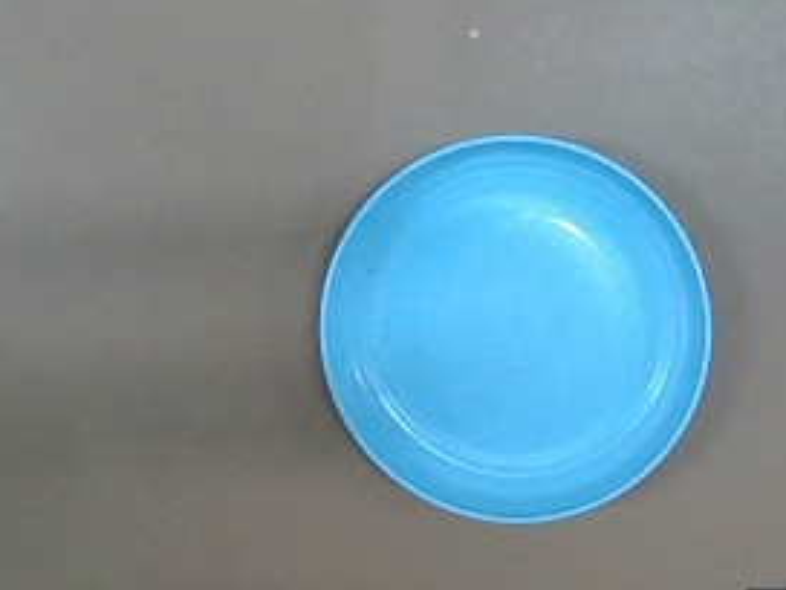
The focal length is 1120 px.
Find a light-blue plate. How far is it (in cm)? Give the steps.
Pixel: (518, 328)
Edge pixels: (319, 329), (712, 329)
Size in pixels = 712 - 319 = 393 px
Physical size: about 20.0 cm
Depth = focal length * physical size / size in pixels = 1120 * 20.0 / 393 = 57.0 cm
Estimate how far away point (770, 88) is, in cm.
57.4
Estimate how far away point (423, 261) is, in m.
0.582
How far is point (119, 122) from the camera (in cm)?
59.9
